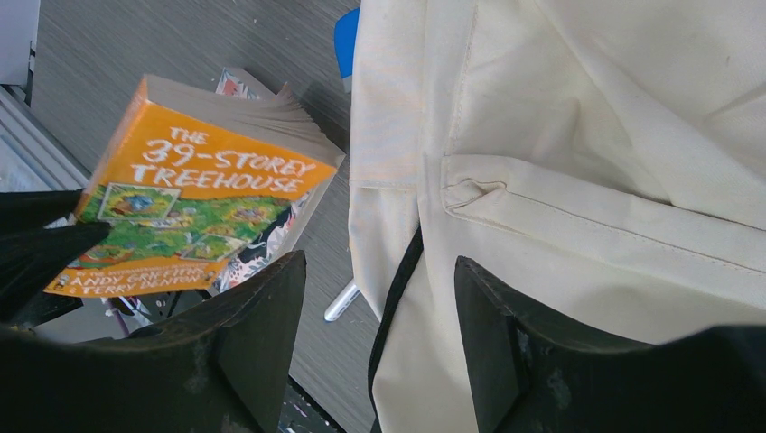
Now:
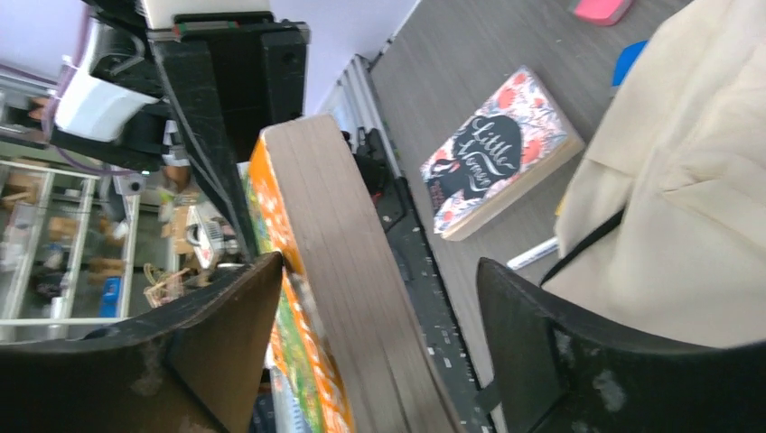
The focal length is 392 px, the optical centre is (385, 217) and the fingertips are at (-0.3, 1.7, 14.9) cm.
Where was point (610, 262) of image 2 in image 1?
[432, 309]
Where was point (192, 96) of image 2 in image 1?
out of view
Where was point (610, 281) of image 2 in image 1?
[441, 338]
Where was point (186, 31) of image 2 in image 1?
out of view
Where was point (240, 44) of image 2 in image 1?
out of view
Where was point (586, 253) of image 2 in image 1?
[403, 302]
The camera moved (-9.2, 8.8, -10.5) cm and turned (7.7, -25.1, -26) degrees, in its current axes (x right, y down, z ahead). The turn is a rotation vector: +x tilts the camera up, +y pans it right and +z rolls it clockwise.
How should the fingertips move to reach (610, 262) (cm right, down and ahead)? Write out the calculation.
Same point in image 1: (432, 309)
Lens distortion: small
With the camera's turn undone = (432, 309) rotated by (-7.7, 25.1, 26) degrees = (558, 440)
Disparity in y = 440 - 262 = 178 px
Pixels from centre = 440 - 217 = 223 px
Depth = (focal length * move down - pixels from centre * move ahead) / disparity = (392 * 8.8 - 223 * (-10.5)) / 178 = (3449.6 - (-2341.5)) / 178 = 5791.1 / 178 = 32.5 cm
Right of the camera ~ 18.8 cm
Down from the camera ~ 3.8 cm
From the fingertips = (right, down, depth) - fingertips = (18.8, 3.8, 32.5) - (-0.3, 1.7, 14.9) = (19.1, 2.1, 17.6) cm
Between the fingers? no
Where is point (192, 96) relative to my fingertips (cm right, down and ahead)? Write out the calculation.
Same point in image 1: out of view, so can't triangulate
Depth by eye ~ 18.9 cm
Right of the camera = (x - centre x) * depth / focal length = (192 - 385) * 18.9 / 392 = -9.3 cm
Down from the camera = (y - centre y) * depth / focal length = (96 - 217) * 18.9 / 392 = -5.8 cm
From the fingertips = (right, down, depth) - fingertips = (-9.3, -5.8, 18.9) - (-0.3, 1.7, 14.9) = (-9.0, -7.5, 4.0) cm
Between the fingers? no
